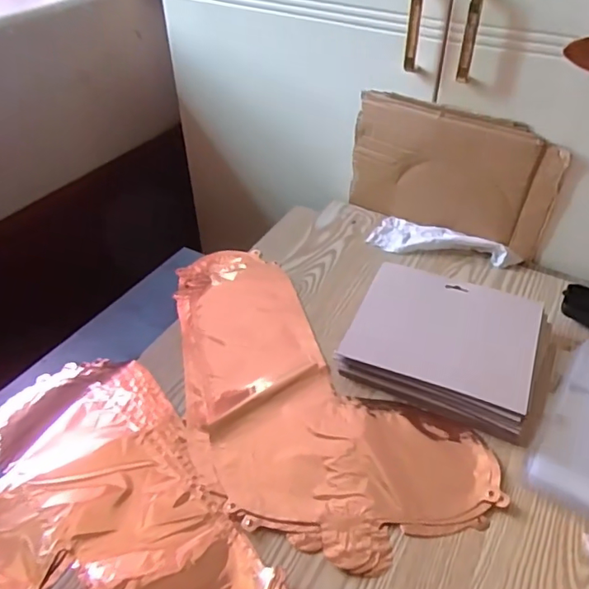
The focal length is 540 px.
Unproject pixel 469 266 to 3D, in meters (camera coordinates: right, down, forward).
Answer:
(0.241, -0.038, 0.736)

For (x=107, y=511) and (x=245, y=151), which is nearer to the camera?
(x=107, y=511)

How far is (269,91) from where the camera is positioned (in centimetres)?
105.7

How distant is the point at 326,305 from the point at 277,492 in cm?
25.9

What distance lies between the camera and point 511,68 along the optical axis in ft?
2.039

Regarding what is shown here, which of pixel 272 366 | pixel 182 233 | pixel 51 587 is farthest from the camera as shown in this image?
pixel 182 233

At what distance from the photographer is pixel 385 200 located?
818mm

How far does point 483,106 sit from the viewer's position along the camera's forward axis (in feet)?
2.179

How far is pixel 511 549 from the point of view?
45.5 centimetres

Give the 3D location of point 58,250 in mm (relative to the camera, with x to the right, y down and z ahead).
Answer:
(-459, -86, 1043)

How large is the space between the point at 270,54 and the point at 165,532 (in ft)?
2.840

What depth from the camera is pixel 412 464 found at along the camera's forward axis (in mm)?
509

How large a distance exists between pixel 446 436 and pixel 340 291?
0.241m

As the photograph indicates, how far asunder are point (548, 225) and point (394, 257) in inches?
8.07

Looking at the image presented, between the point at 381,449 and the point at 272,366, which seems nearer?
the point at 381,449

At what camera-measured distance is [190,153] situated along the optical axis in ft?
3.421

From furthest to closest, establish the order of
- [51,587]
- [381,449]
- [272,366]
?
[272,366] → [381,449] → [51,587]

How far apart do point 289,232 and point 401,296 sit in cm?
23.8

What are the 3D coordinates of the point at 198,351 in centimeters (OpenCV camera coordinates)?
(-11.2, 6.6, 62.5)

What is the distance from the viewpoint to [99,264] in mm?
1121

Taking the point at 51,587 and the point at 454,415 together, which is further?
the point at 454,415

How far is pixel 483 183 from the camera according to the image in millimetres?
716

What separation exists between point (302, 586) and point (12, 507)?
0.267m
